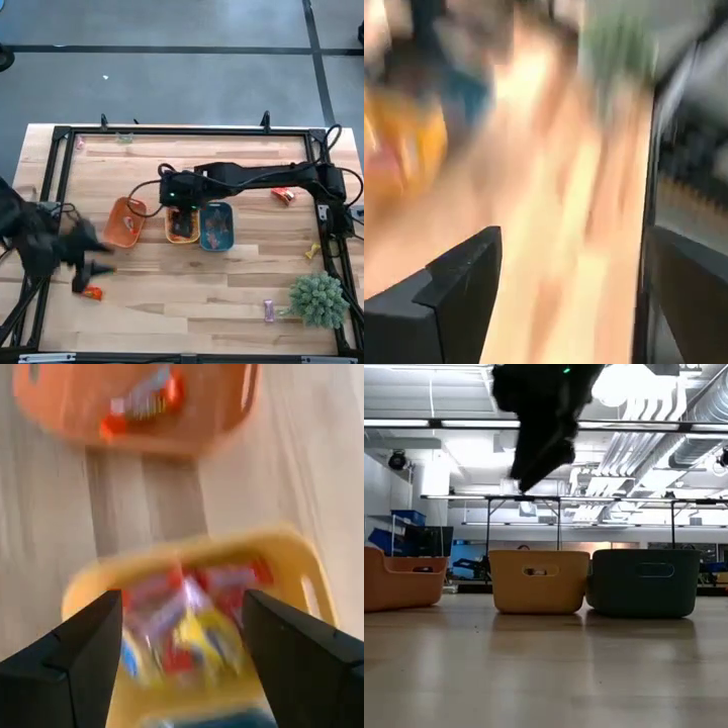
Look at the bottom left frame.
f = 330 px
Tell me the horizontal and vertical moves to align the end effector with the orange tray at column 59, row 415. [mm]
89 millimetres to the left / 63 millimetres up
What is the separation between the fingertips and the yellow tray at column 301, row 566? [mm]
127 millimetres
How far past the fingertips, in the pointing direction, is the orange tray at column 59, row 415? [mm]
190 millimetres
